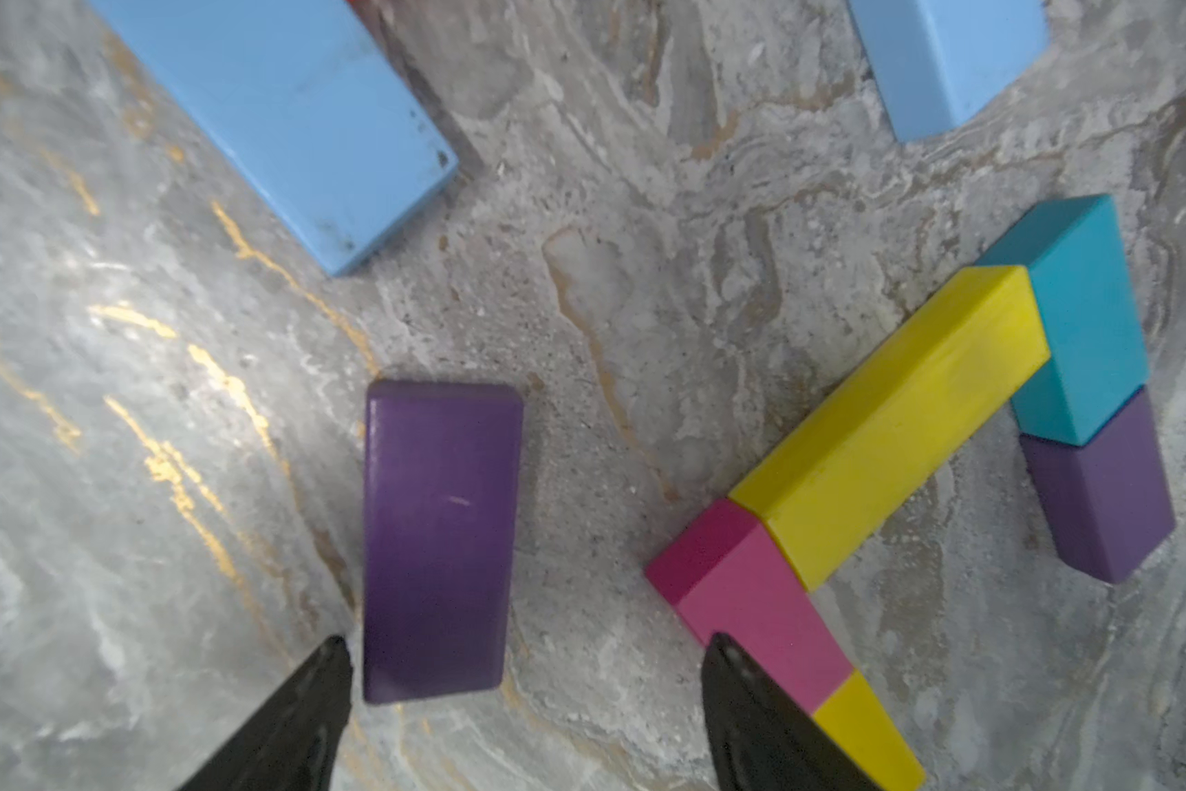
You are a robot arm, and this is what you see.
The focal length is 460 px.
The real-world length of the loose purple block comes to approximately 6 cm.
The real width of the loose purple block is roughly 3 cm.
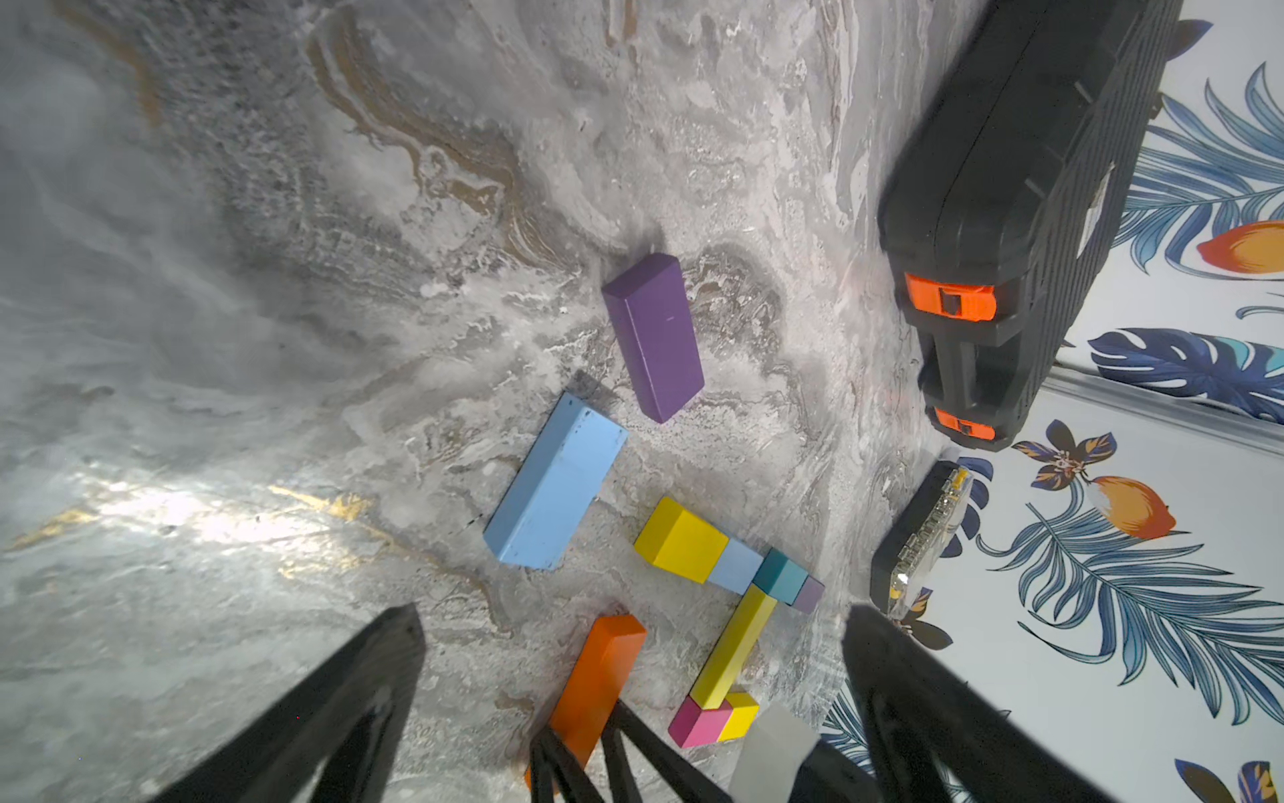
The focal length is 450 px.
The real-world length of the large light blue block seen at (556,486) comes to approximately 6 cm.
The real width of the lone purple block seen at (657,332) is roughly 3 cm.
